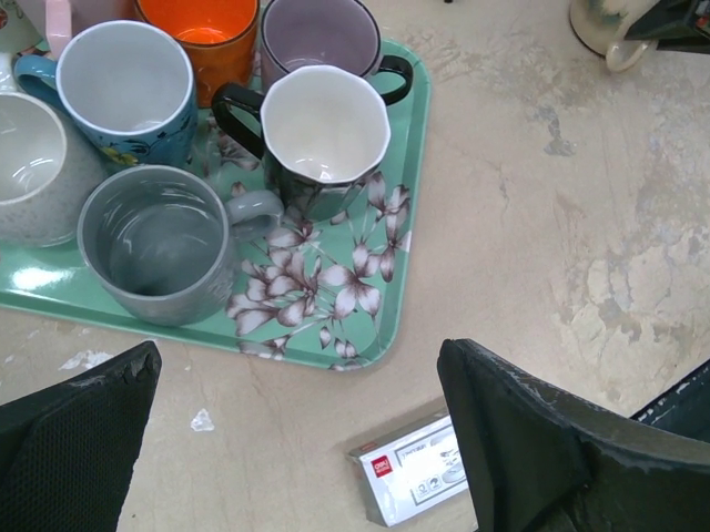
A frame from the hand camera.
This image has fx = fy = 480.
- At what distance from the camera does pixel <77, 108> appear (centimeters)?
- 28.4 cm
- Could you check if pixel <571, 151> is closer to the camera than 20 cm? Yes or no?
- No
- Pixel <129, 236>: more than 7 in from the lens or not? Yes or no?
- Yes
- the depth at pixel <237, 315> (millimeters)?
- 373 mm
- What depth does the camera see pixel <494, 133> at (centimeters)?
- 47.1 cm
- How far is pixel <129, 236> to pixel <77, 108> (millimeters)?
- 102 mm
